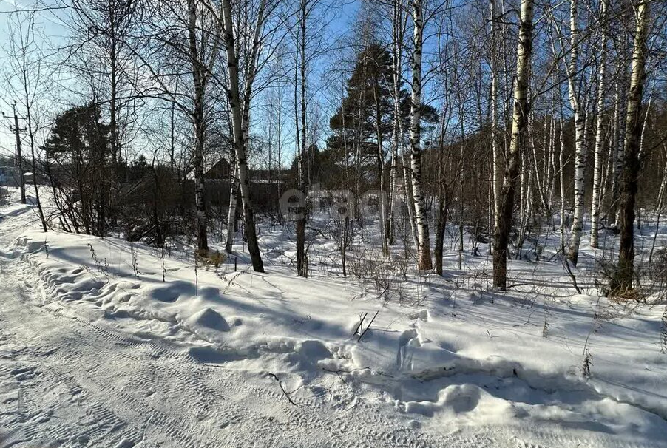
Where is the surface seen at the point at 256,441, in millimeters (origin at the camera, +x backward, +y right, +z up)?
(-2086, -490, -1403)

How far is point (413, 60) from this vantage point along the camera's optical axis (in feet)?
22.6

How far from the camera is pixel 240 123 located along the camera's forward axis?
641 centimetres

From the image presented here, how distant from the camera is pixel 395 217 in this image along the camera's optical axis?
16119mm

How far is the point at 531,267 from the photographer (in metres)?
8.28

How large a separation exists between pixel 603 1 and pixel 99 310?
7.57 metres

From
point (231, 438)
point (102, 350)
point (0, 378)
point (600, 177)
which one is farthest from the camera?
point (600, 177)

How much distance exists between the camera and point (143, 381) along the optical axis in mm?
2690

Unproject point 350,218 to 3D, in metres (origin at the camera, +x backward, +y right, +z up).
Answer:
(-11.70, 0.63, 0.18)

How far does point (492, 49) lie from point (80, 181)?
12.5 m

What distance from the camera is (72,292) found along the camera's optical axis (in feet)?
15.0

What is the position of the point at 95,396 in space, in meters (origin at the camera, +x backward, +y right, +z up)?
(-2.50, -1.80, -1.31)

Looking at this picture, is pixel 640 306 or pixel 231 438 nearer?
pixel 231 438

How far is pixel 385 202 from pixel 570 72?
25.7 feet

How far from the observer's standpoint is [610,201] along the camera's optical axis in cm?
1400

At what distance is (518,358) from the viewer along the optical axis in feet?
8.95

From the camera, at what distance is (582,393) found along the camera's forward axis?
2444 millimetres

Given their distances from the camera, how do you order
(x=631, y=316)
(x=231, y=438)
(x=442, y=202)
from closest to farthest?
(x=231, y=438) < (x=631, y=316) < (x=442, y=202)

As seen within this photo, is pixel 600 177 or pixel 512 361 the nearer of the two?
pixel 512 361

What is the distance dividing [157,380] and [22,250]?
723 cm

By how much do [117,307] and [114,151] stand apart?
38.6ft

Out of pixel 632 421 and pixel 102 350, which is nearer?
pixel 632 421

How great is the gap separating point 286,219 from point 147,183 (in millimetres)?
9448
